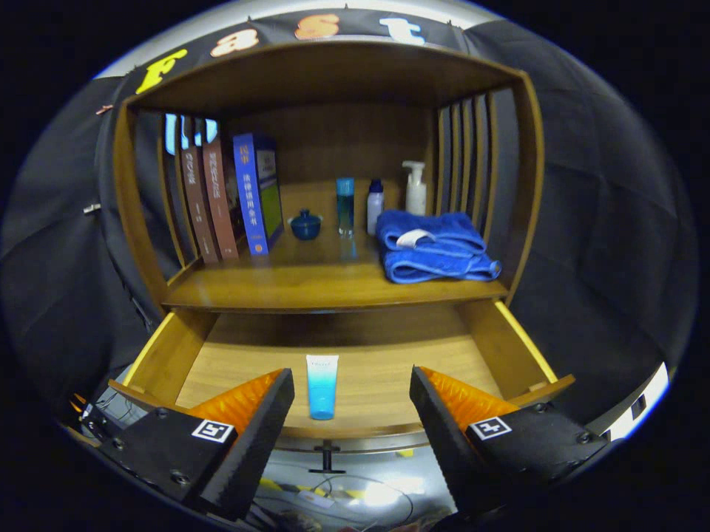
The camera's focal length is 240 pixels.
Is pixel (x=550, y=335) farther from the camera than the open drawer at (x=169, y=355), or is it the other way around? pixel (x=550, y=335)
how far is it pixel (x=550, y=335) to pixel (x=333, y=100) ~1069 millimeters
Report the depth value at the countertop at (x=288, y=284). ~348 millimeters
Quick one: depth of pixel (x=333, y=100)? ~431 millimeters
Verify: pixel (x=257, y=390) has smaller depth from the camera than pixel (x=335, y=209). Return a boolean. true
